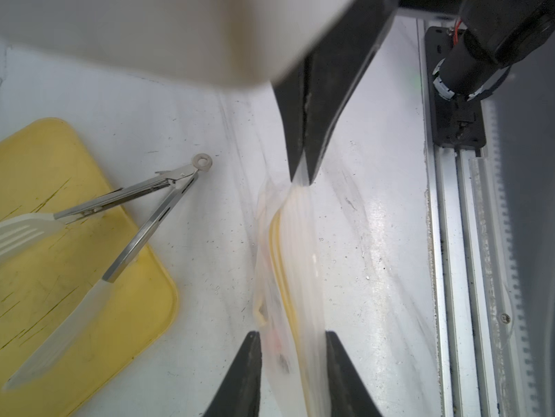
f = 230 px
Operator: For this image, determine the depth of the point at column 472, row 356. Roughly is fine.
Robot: Close to 10 inches.
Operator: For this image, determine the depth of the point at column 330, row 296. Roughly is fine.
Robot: Close to 10 inches.
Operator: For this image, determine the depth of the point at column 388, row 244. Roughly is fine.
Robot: Close to 11 inches.
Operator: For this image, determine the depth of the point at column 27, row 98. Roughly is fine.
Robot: Close to 13 inches.
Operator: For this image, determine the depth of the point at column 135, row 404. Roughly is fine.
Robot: Close to 9 inches.
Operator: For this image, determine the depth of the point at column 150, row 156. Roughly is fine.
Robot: Close to 12 inches.
